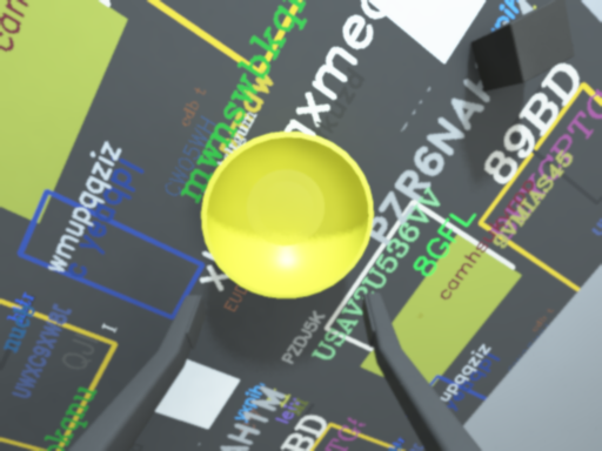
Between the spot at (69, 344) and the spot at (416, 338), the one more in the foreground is the spot at (69, 344).
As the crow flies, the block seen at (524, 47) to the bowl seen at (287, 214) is 19.0 cm.
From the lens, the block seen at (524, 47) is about 18.7 cm away.
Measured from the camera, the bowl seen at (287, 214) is 23.2 cm away.
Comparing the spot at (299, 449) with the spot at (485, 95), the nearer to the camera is the spot at (485, 95).
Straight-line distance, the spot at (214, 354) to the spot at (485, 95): 31.0 cm.
